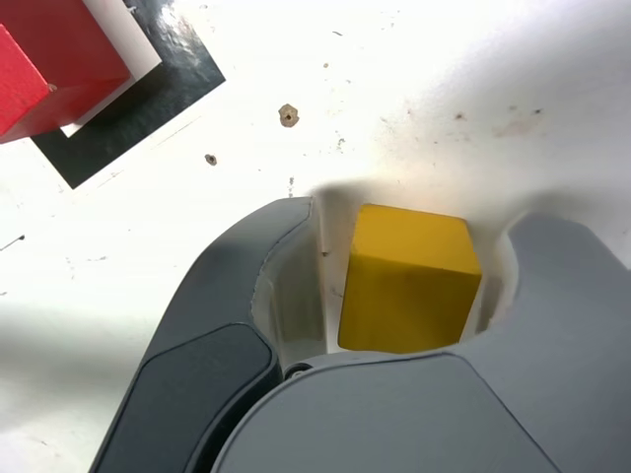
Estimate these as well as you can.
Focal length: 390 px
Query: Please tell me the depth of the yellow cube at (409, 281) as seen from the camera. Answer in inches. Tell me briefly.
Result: The yellow cube at (409, 281) sits about 4.6 inches away.
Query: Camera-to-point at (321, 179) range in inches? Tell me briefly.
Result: I'd say 6.0 inches.
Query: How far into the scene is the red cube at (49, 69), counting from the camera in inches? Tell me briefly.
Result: 4.6 inches from the camera.
